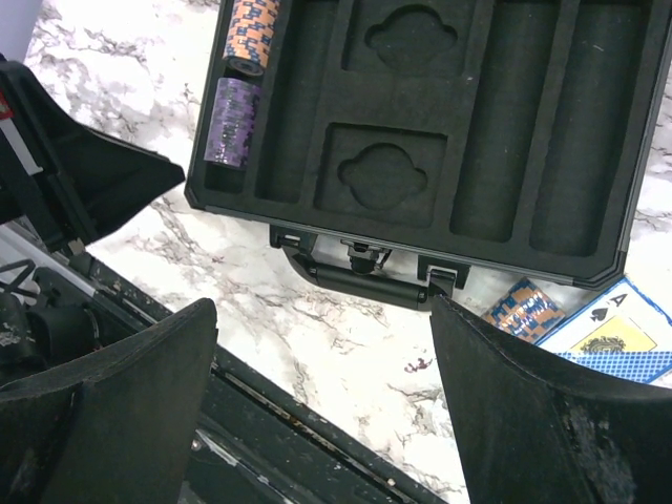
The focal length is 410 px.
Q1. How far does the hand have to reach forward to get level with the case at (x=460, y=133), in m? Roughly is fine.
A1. 0.16 m

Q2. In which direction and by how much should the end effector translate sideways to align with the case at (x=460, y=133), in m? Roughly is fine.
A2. Right by 0.09 m

